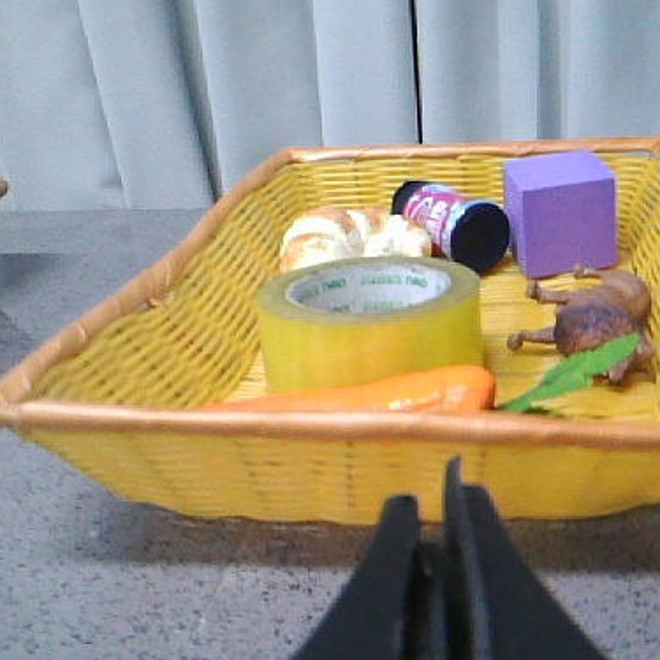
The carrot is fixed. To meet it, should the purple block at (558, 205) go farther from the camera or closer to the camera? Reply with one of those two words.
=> closer
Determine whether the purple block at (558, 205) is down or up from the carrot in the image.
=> up
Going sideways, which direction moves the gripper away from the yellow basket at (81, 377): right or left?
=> right
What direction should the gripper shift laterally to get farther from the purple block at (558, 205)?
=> left
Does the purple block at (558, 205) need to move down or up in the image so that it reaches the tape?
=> down
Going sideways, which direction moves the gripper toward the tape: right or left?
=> left
